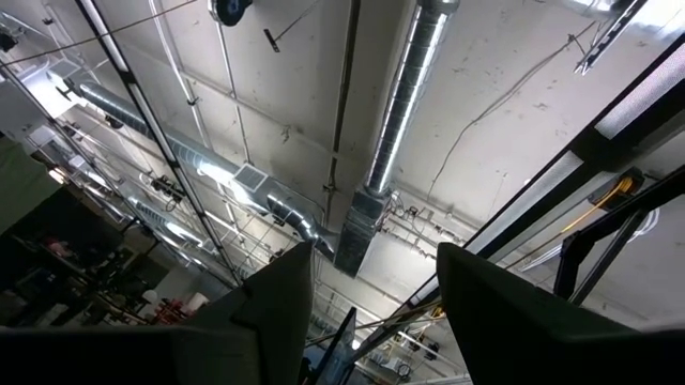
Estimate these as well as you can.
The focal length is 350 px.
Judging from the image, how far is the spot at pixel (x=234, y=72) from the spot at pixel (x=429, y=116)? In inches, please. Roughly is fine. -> It's about 67 inches.
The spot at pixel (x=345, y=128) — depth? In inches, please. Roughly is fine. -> I'd estimate 113 inches.
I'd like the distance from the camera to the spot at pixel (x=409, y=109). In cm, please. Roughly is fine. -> Roughly 209 centimetres from the viewpoint.
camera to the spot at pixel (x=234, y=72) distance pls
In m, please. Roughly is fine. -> 2.96 metres.
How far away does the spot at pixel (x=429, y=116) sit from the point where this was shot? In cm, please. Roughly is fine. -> The camera is 240 centimetres from the spot at pixel (x=429, y=116).
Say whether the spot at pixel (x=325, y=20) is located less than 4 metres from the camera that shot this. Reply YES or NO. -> YES
